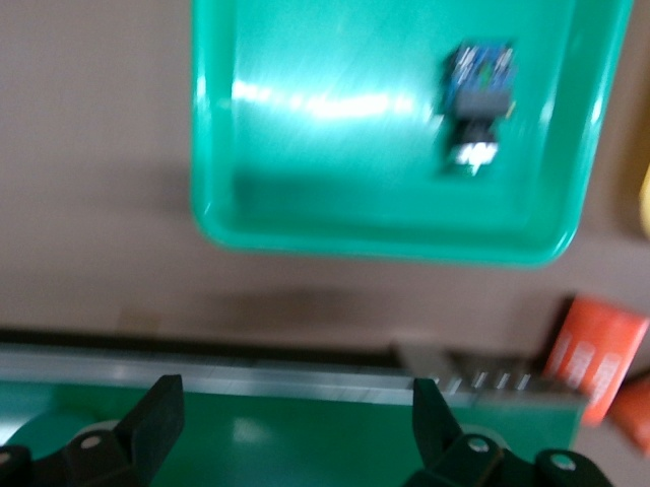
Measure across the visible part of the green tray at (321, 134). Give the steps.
Real size ≈ 25.4 cm
Opposite edges: (193, 132), (599, 132)
Apparent size = 599 - 193 = 406 px
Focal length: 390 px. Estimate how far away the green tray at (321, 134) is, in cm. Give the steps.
Depth = focal length × real size / apparent size = 390 × 25.4 / 406 = 24.4 cm
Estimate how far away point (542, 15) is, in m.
0.25
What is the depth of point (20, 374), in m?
0.22
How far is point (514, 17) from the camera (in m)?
0.25
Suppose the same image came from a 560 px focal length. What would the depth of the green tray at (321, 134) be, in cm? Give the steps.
Depth = focal length × real size / apparent size = 560 × 25.4 / 406 = 35.0 cm
